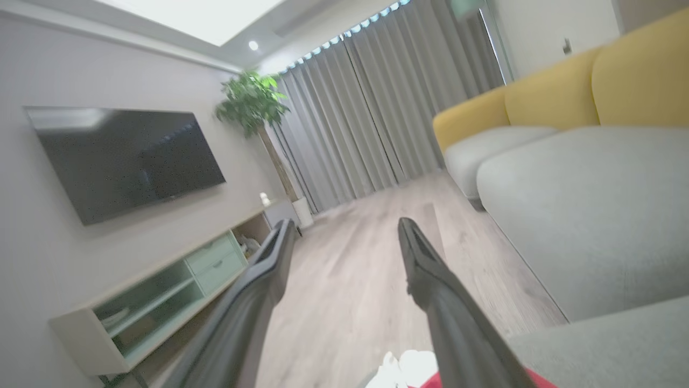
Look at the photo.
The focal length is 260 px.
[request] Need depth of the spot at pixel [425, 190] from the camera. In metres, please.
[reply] 2.687m
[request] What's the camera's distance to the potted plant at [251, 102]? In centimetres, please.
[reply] 287.1cm
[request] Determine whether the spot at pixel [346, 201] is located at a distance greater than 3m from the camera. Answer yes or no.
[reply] yes
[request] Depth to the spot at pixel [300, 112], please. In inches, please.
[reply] 146.0in
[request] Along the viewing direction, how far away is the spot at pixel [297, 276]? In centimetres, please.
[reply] 191.2cm
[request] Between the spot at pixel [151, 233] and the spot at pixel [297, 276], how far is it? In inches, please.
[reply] 42.5in
